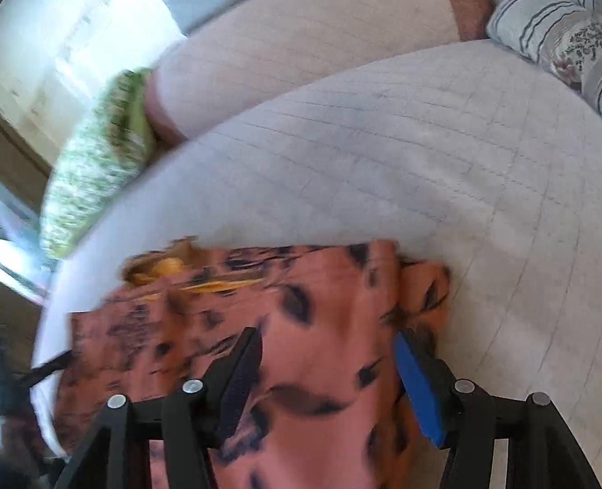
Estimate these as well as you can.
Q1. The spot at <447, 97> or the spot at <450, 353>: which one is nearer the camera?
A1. The spot at <450, 353>.

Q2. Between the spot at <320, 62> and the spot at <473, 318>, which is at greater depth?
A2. The spot at <320, 62>.

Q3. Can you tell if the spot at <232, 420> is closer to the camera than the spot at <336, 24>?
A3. Yes.

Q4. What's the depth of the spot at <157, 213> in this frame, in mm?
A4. 407 millimeters.

